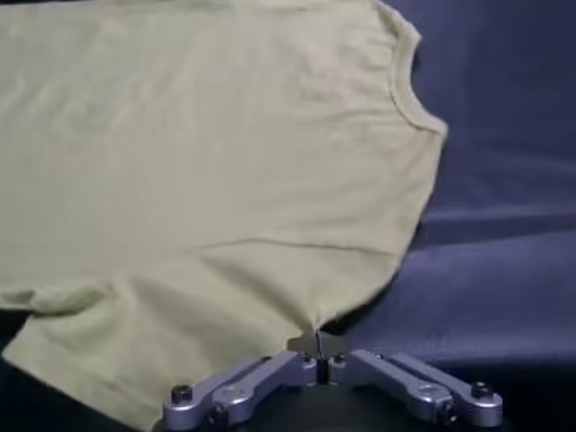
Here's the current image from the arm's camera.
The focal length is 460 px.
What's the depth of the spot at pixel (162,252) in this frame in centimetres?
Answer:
approx. 30.7 cm
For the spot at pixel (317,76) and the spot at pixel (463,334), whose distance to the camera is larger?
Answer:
the spot at pixel (317,76)
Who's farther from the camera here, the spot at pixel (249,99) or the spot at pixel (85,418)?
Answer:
the spot at pixel (249,99)
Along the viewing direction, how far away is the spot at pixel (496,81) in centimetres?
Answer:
approx. 39.9 cm
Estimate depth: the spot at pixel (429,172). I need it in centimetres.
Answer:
approx. 33.6 cm
